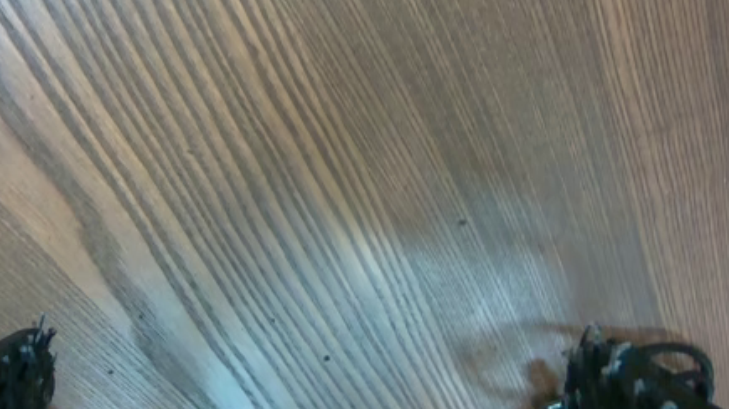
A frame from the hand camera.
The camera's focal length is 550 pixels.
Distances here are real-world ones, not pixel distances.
Estimate the distance that separates the spot at pixel (x=201, y=5) and the spot at pixel (x=19, y=287).
=> 6.5 in
Please estimate how far the spot at pixel (x=56, y=255) lies from the spot at pixel (x=548, y=136).
=> 9.6 in
Going by depth from the camera, is the spot at pixel (x=294, y=310) the nearer one relative to the spot at pixel (x=56, y=255)? (Y/N)
=> N
How far back from the lens is the spot at pixel (x=431, y=232)?
=> 11.2 in
is the camera less than 5 in away from the spot at pixel (x=19, y=287)
(Y/N)
=> N
Estimate the extra distance from the camera to the spot at pixel (x=59, y=307) compared with the spot at pixel (x=201, y=5).
=> 2.2 in
i need the depth for the spot at pixel (x=548, y=136)
=> 10.6 in
Estimate the distance that separates the spot at pixel (x=431, y=232) and the spot at pixel (x=59, y=307).
=> 7.5 in
